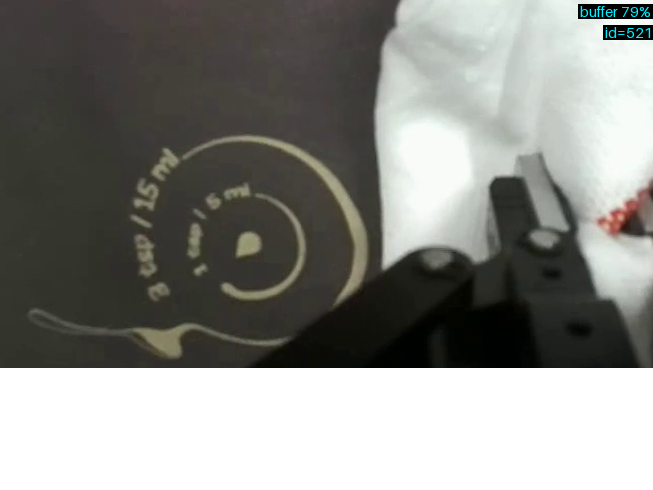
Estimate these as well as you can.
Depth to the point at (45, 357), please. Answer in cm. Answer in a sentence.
Along the camera's viewing axis, the point at (45, 357) is 22.4 centimeters out.
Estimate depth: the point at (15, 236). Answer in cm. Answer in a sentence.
From the viewpoint of this photo, the point at (15, 236) is 21.5 centimeters away.
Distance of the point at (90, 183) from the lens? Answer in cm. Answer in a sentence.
The point at (90, 183) lies at roughly 20.6 centimeters from the camera.
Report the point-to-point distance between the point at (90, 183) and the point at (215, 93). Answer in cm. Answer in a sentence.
The real-world distance between the point at (90, 183) and the point at (215, 93) is approximately 4.2 centimeters.
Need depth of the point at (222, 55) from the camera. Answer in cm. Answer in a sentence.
The point at (222, 55) lies at roughly 18.9 centimeters from the camera.
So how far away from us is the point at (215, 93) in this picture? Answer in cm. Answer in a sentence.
From where the picture was taken, the point at (215, 93) is about 19.2 centimeters away.
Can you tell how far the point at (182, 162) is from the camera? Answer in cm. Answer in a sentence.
Relative to the camera, the point at (182, 162) sits at a depth of 19.9 centimeters.
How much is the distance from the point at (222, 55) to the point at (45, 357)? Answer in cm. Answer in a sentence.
In the real scene, the point at (222, 55) and the point at (45, 357) are separated by 10.0 centimeters, point to point.
